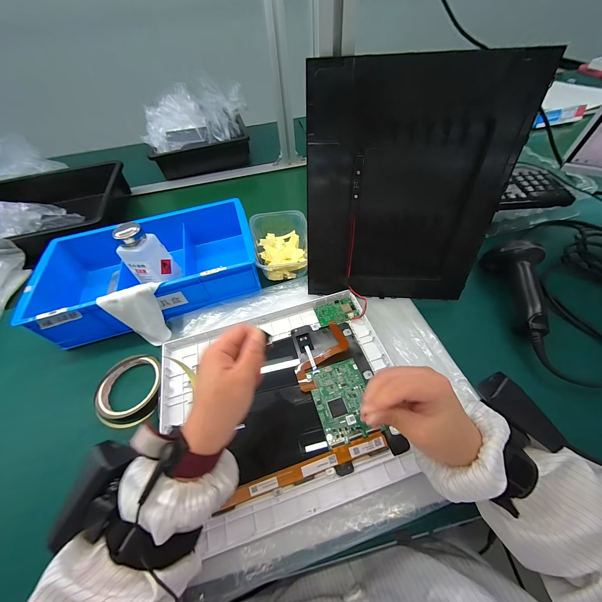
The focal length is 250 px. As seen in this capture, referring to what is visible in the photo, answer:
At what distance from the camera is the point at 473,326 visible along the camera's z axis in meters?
0.390

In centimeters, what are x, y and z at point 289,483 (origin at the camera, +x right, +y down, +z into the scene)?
(-1.2, 19.8, 27.5)

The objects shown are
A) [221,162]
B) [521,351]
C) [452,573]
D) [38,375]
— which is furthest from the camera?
[221,162]

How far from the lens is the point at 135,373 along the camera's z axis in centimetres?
40.0

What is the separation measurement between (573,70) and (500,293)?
4.965 feet

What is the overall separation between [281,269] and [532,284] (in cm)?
39.0

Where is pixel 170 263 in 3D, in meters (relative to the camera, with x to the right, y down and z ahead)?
(-0.233, -0.067, 0.452)

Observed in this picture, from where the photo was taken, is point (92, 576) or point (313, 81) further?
point (313, 81)

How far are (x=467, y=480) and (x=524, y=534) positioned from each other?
7.6 centimetres

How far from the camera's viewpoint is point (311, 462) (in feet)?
0.927

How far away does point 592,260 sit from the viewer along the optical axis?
0.424 metres

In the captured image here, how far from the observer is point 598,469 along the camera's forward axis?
24.4cm

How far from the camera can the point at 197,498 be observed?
0.192 meters

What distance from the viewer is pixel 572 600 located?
20.6 cm

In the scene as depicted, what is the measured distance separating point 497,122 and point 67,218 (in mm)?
876

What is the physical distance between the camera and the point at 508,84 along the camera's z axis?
0.251 m

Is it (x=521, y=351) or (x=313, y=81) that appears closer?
(x=313, y=81)

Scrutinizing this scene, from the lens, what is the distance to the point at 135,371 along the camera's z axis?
0.402 meters

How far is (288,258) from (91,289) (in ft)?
1.357

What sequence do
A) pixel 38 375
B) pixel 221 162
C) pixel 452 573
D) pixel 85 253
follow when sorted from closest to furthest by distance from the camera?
pixel 452 573
pixel 38 375
pixel 85 253
pixel 221 162

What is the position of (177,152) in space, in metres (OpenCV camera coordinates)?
(-0.354, -0.423, 0.724)

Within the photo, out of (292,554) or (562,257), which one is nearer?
(292,554)

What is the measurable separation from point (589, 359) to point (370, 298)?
324 millimetres
